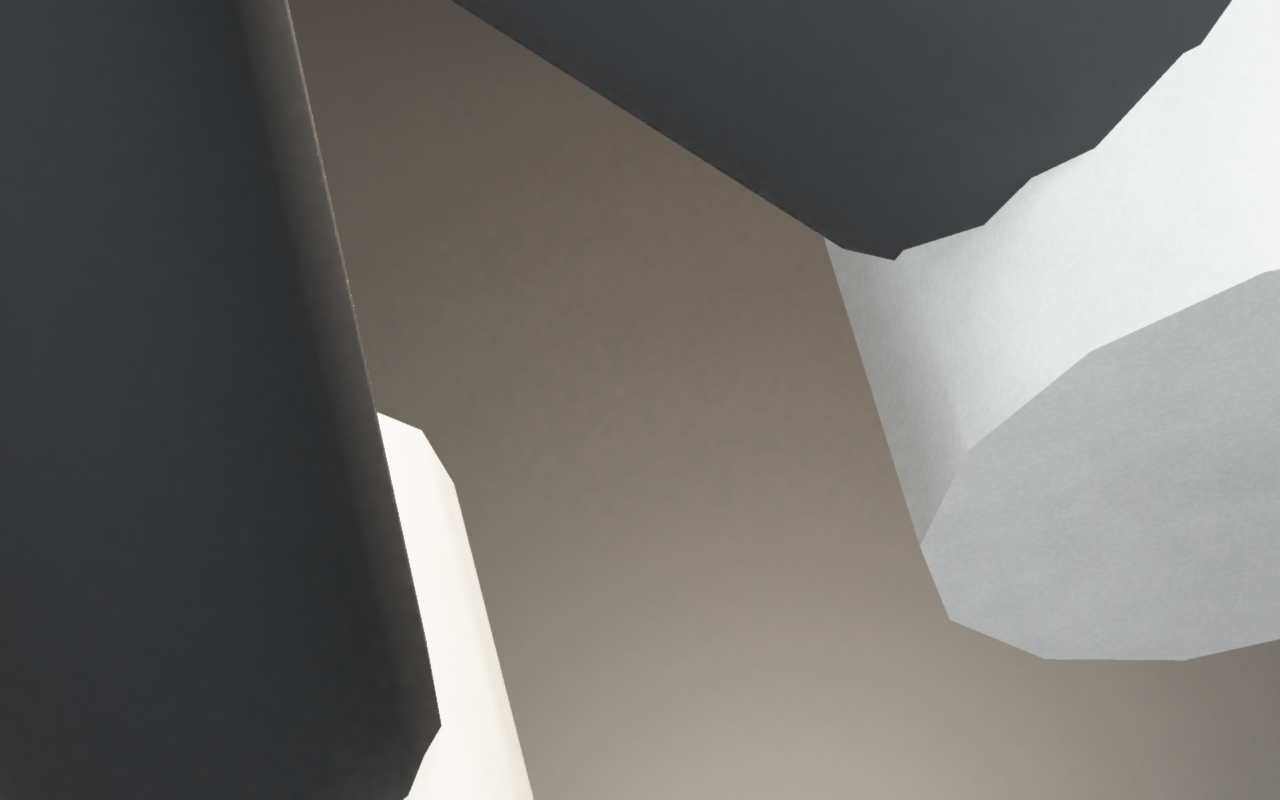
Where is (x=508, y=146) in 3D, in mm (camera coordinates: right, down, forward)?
(-33, -63, 1119)

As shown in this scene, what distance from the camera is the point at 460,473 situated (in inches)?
42.14

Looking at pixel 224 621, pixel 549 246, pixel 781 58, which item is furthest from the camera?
pixel 549 246

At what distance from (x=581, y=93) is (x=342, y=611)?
1.333 feet

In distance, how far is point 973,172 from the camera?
578mm

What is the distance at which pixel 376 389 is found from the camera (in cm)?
108.2

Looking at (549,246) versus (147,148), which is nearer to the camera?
(147,148)

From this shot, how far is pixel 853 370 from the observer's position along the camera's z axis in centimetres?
108.5

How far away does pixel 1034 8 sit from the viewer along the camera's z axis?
0.56 metres

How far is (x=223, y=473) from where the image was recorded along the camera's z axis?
2.212ft

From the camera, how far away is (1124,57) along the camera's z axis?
0.57m

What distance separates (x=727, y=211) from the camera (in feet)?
3.64

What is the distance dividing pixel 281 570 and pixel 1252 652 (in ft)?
1.29

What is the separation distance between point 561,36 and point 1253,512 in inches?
4.99

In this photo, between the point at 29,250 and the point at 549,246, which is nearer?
the point at 29,250

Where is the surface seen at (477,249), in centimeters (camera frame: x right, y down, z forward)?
(-4.0, -3.7, 110.3)

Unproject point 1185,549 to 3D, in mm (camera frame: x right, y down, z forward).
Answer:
(76, 21, 622)

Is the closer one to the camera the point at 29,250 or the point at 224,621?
the point at 29,250

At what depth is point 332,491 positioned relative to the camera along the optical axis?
0.71m

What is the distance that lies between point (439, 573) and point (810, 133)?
29.3 centimetres

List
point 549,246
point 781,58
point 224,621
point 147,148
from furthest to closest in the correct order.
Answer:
point 549,246 → point 224,621 → point 147,148 → point 781,58

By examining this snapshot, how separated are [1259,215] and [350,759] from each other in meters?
0.26
